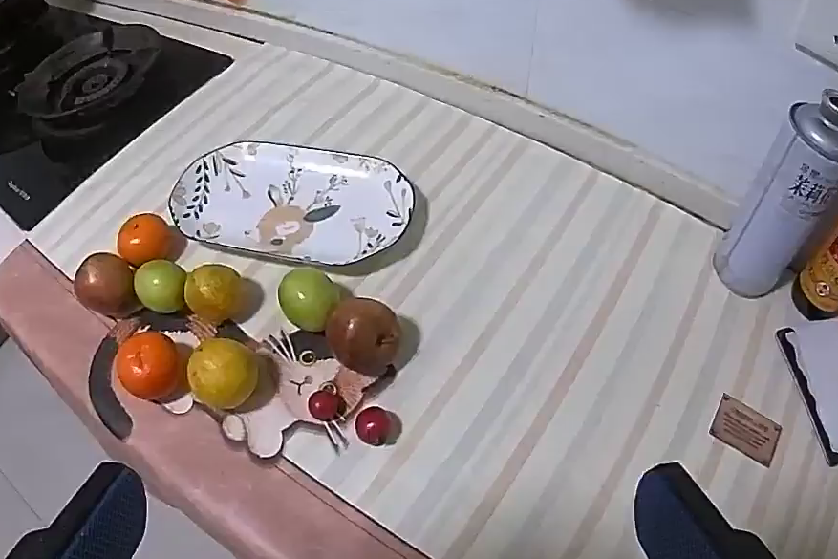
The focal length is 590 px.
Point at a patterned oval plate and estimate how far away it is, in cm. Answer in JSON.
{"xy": [295, 204], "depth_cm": 64.8}
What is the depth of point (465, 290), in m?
0.583
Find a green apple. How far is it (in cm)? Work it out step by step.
Location: (306, 293)
Opposite edges: (291, 323), (321, 272)
Size in the image = sqrt((321 - 291)^2 + (323 - 272)^2) = 59 px
Physical size ≈ 5.4 cm
Distance from the camera = focal length * physical size / size in the image = 590 * 5.4 / 59 = 54.0 cm
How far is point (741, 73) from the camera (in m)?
0.476
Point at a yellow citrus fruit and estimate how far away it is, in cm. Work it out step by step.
Location: (221, 367)
Opposite edges: (190, 357), (254, 389)
Size in the image = sqrt((254 - 190)^2 + (389 - 357)^2) = 72 px
Physical size ≈ 6.2 cm
Distance from the camera = focal length * physical size / size in the image = 590 * 6.2 / 72 = 50.8 cm
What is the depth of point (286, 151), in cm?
67.2
